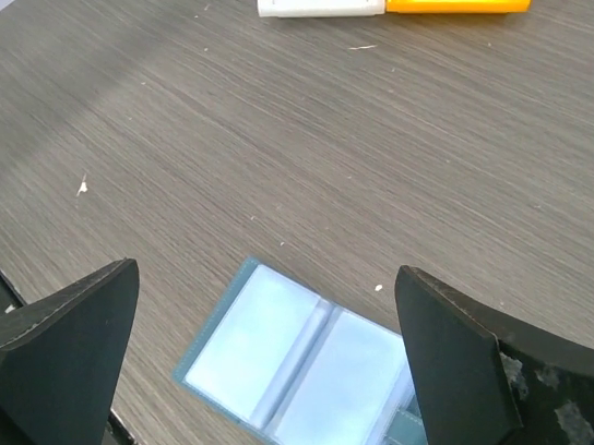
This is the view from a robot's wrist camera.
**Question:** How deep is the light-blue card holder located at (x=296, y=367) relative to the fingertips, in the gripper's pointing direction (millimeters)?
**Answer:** 42 millimeters

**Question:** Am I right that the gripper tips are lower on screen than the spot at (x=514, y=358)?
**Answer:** no

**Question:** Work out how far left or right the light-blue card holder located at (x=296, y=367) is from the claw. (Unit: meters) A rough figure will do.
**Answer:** right: 0.02 meters

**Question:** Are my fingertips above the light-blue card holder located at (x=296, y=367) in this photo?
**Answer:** yes

